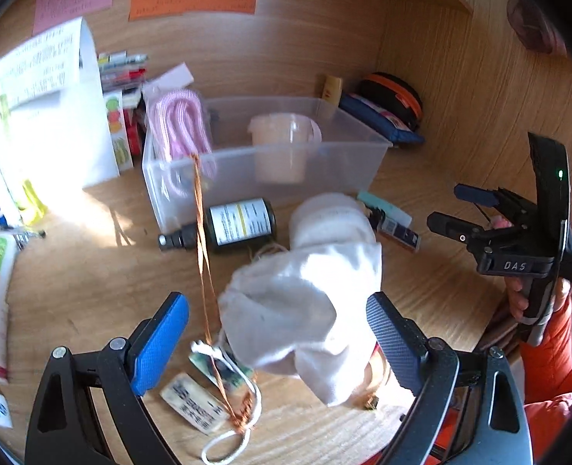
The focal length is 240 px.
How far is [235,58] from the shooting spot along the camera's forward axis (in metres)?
0.324

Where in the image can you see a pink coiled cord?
[182,120]

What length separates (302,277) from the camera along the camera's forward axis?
0.128 m

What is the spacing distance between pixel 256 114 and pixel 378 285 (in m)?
0.284

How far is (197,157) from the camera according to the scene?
0.157 metres

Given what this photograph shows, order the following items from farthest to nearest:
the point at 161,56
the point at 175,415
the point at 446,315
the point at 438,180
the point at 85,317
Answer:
1. the point at 438,180
2. the point at 161,56
3. the point at 446,315
4. the point at 85,317
5. the point at 175,415

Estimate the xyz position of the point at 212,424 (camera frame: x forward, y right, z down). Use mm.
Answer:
(97, -41, 111)

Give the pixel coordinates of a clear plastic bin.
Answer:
(351,162)

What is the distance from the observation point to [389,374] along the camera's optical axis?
5.55 inches

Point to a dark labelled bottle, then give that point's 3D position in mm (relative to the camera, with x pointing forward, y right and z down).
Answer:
(239,224), at (171, -34, -6)

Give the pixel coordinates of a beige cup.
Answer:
(281, 147)

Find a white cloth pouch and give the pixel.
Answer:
[308, 289]

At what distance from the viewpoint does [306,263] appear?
5.26 inches

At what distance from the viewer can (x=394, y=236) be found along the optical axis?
235 millimetres

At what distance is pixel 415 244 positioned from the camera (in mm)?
233

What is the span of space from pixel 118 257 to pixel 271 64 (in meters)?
0.409

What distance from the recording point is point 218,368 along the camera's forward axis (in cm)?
12.3

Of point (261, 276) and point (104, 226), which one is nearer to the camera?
point (261, 276)

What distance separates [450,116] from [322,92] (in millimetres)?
283

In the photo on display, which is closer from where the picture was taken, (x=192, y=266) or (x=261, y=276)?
(x=261, y=276)

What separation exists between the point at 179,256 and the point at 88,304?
0.095 metres

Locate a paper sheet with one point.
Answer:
(47, 108)

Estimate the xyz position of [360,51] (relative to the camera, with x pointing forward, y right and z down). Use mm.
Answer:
(405, 176, -414)
